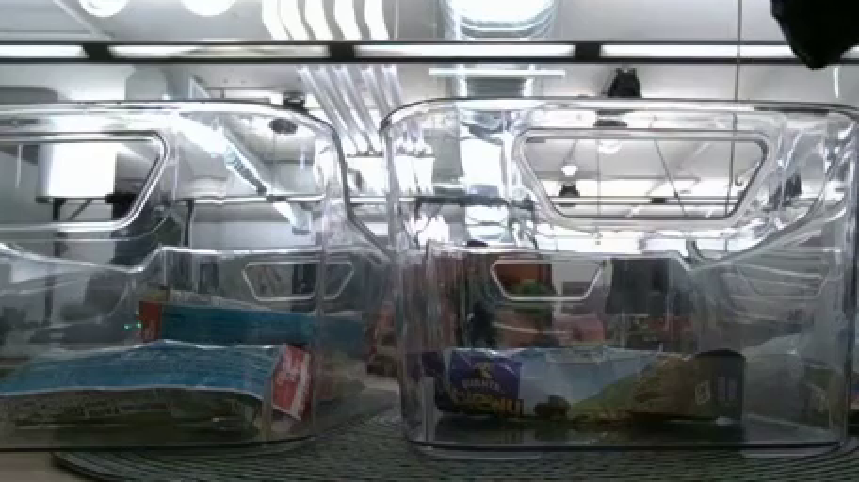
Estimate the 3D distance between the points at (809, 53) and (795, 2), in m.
0.044
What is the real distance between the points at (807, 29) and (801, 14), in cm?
0.9
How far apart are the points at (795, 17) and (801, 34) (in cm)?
1.0
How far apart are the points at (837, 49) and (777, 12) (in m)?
0.053
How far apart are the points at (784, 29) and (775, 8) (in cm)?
1.5
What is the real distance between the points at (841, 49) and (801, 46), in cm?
3.0
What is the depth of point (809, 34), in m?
0.344
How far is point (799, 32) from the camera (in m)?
0.337
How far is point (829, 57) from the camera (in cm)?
36.6
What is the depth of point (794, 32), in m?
0.339
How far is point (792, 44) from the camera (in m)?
0.344
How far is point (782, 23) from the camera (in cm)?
34.6
